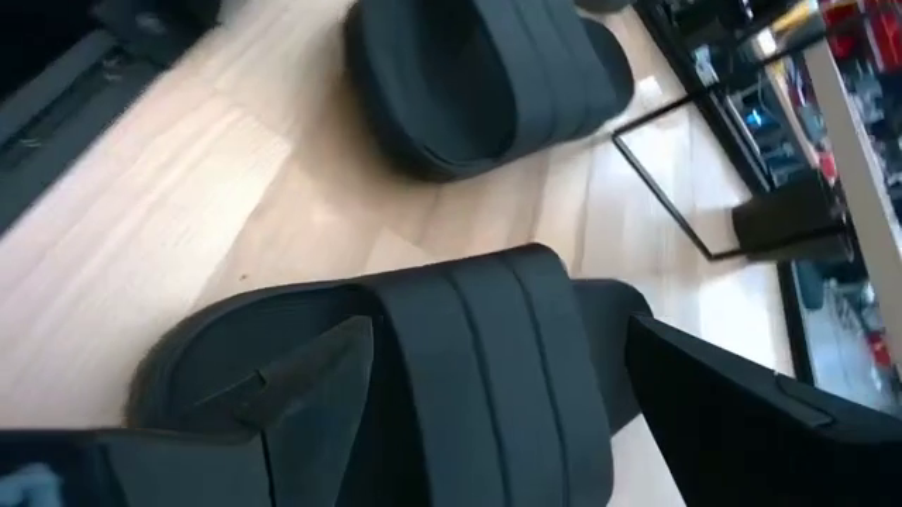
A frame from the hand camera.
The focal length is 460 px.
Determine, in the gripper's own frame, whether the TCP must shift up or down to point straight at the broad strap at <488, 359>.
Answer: Shift down.
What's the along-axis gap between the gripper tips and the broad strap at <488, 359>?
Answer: Estimated 25 millimetres.
